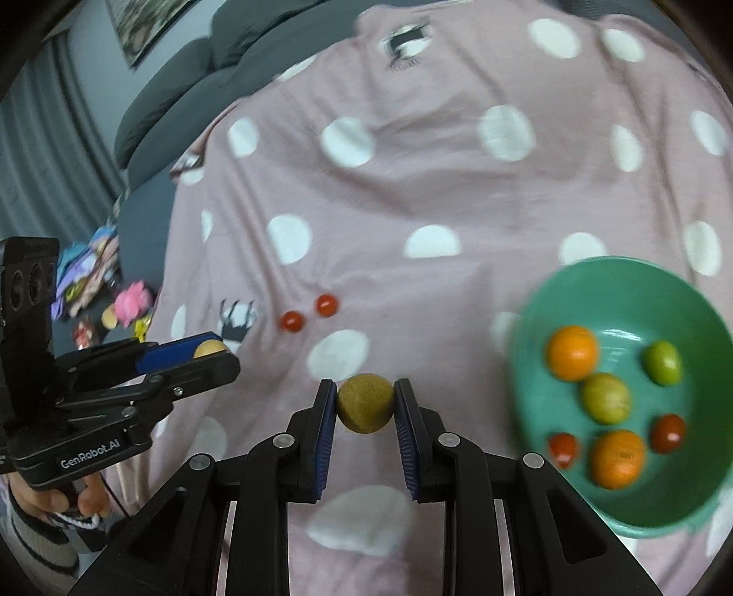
Range to the spot at pixel x=547, y=205? Round it.
29 centimetres

So how far away from us is the spot at pixel x=557, y=517 in this picture? Round it.
4 centimetres

How far from the spot at pixel x=439, y=99 is the spot at pixel x=153, y=284? Round it.
78 centimetres

Camera distance of the spot at pixel x=185, y=320? Round it.
42 centimetres

Is distance camera to the spot at pixel x=153, y=284 smaller than 100 centimetres?
yes

Please give distance of the spot at pixel x=309, y=490 from the spot at pixel x=349, y=135. Round it.
37 centimetres

Need the closer of the spot at pixel x=439, y=99 and the spot at pixel x=349, y=135 to the camera.
the spot at pixel x=439, y=99

How far does the spot at pixel x=309, y=490 lie from the point of view of this shot? Round it.
6 centimetres

